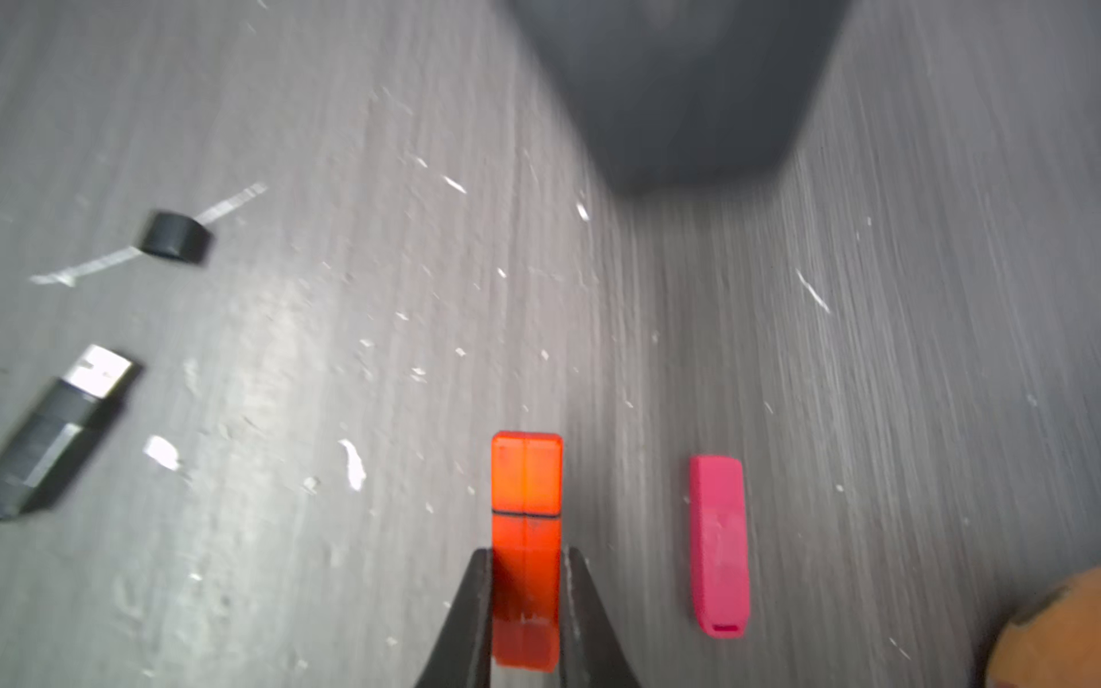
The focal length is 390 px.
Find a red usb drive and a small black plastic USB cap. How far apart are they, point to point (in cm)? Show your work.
Red usb drive: pixel (720, 546), depth ≈ 14.1 cm
Small black plastic USB cap: pixel (178, 239), depth ≈ 13.9 cm
Offset across the image ≈ 22.3 cm
Depth offset = 14.1 - 13.9 = 0.2 cm
Straight-line distance = √(offset across the image² + depth offset²) = √(22.3² + 0.2²) = 22.3 cm
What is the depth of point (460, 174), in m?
0.170
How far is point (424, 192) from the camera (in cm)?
16.5
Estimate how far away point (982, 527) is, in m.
0.170
